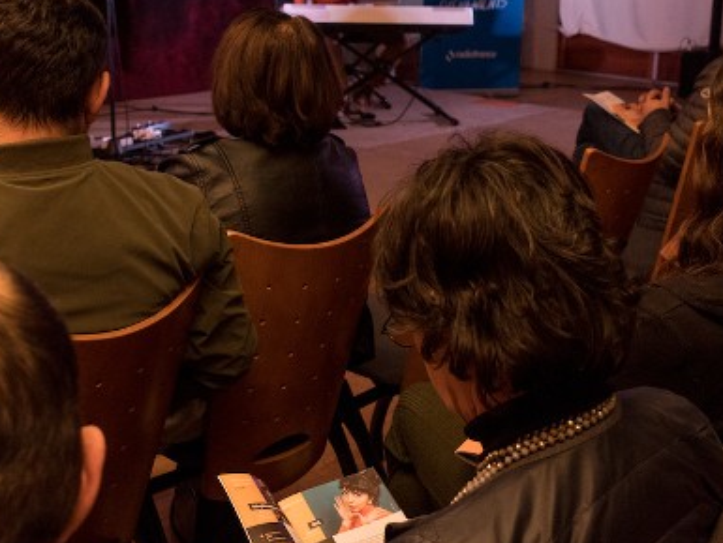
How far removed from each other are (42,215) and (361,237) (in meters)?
0.57

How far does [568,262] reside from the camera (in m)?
1.14

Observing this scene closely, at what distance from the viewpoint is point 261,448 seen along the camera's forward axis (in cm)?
214

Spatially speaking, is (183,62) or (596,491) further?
(183,62)

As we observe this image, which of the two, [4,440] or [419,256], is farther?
[419,256]

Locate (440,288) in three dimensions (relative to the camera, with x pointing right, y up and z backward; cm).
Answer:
(8, -2, -118)

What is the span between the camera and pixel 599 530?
1046 millimetres

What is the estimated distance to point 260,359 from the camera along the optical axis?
2041 millimetres

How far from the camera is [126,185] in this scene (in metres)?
1.75

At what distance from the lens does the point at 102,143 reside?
18.7 feet

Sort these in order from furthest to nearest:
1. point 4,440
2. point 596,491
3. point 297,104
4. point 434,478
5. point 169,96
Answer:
point 169,96 > point 297,104 > point 434,478 > point 596,491 > point 4,440

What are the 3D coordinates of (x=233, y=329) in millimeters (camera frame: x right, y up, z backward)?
(-208, -95, -1886)

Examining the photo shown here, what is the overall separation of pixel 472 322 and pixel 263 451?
117 cm

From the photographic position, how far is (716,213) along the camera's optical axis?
5.30 feet

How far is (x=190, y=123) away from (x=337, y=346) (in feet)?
16.7

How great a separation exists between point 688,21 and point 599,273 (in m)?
8.99

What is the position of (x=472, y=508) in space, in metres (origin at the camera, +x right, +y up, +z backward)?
(0.10, -0.21, -1.03)

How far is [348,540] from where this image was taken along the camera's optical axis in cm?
134

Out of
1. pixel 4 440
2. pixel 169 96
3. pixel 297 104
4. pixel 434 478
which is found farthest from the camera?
pixel 169 96

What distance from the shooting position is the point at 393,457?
1.75m

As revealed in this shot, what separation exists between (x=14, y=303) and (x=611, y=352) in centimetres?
65

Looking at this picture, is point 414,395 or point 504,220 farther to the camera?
point 414,395

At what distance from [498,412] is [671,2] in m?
9.12
